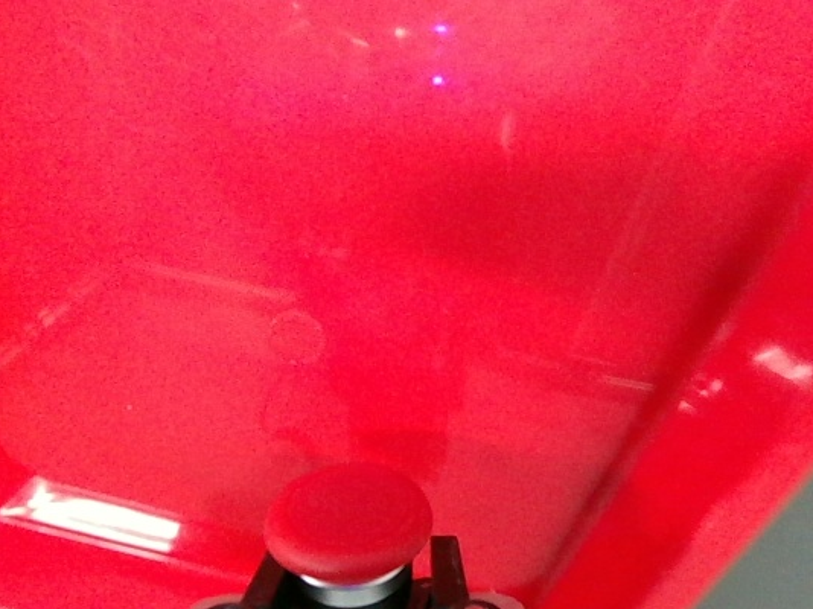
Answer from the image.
Tell me how wide the red-capped button is. I need it in cm. 3.8
Need depth of the red-capped button from the camera. I need it in cm. 13.1
